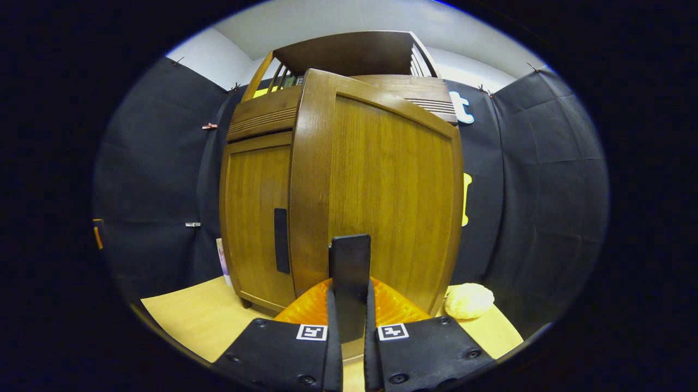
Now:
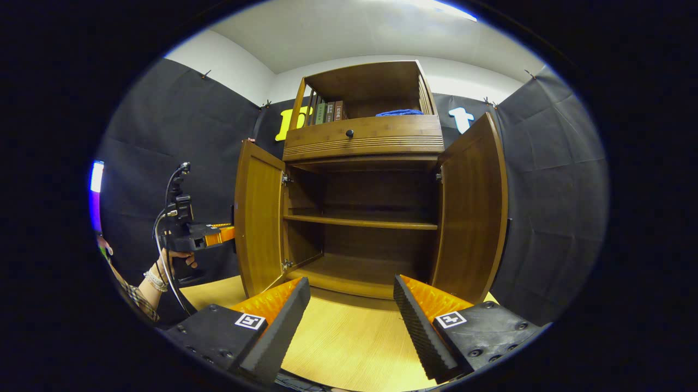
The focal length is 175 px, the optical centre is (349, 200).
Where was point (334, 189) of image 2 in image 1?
hidden
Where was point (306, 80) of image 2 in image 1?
[275, 53]
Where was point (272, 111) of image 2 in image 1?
[238, 93]
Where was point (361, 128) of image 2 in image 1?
hidden
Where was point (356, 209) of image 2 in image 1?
hidden
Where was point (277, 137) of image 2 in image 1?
hidden
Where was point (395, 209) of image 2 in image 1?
hidden
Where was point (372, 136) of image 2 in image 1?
hidden
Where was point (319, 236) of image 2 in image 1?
hidden
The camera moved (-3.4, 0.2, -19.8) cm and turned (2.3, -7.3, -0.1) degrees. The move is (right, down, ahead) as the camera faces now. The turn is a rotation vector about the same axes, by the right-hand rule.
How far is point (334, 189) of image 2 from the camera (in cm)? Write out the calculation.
Match in image 1: hidden, so can't triangulate
Depth ≈ 93.1 cm
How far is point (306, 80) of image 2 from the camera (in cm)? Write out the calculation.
Match in image 1: (275, 53)
Lens distortion: too large to triangulate
Depth ≈ 71.8 cm
